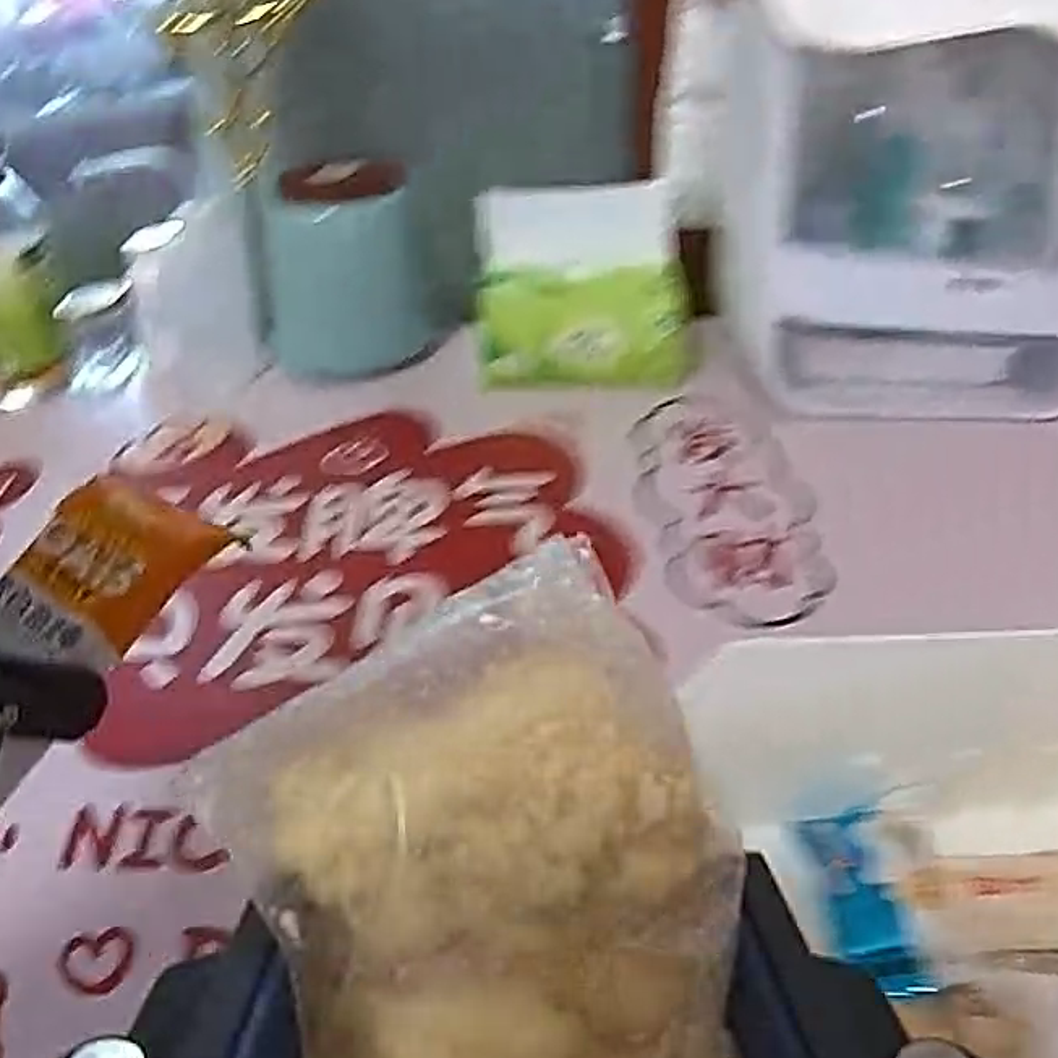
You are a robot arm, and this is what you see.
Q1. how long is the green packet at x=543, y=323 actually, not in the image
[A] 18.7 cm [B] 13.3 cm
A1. B

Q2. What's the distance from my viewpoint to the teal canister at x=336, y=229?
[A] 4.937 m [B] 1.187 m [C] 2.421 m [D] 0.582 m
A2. D

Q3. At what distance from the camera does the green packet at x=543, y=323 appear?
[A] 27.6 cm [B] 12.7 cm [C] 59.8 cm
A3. C

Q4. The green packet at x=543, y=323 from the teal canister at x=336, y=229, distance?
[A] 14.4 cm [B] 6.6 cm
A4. A

